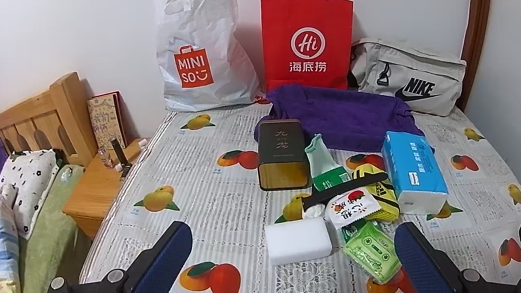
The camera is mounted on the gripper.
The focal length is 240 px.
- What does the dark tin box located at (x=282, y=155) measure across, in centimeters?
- 7.4 cm
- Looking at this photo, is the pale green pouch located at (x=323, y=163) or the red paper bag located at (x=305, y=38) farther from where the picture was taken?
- the red paper bag
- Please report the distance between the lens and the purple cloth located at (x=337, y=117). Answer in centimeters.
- 57.4 cm
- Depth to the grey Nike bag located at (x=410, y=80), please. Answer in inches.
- 22.6 in
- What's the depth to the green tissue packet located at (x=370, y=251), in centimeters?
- 27.9 cm
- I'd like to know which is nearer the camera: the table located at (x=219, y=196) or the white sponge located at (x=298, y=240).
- the white sponge
